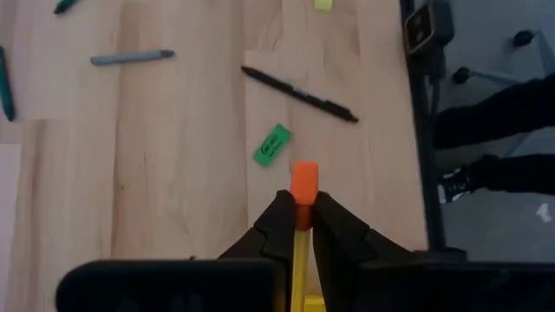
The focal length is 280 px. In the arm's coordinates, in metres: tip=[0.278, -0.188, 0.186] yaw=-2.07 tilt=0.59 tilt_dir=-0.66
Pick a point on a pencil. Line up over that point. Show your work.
Pencil: pixel (303, 208)
Spot straight below the gripper: (269, 218)
Gap right in the picture ≈ -0.003 m
Gap up in the picture ≈ -0.001 m
Picture right, in the arm's axes = (cos(yaw), sin(yaw)) = (cos(-2.07), sin(-2.07)) = (-0.479, -0.878)
Picture up, in the arm's axes = (-sin(yaw), cos(yaw)) = (0.878, -0.479)
Move = gap right × picture right + gap up × picture up = -0.003 × (-0.479, -0.878) + (-0.001) × (0.878, -0.479) = (0.001, 0.003) m
Goal = tip + move = (0.278, -0.188) + (0.001, 0.003) = (0.279, -0.185) m
Distance to move = √(0.001² + 0.003²) = 0.003 m
Lined up before the move (within 0.02 m)? 0.003 < 0.02, so yes
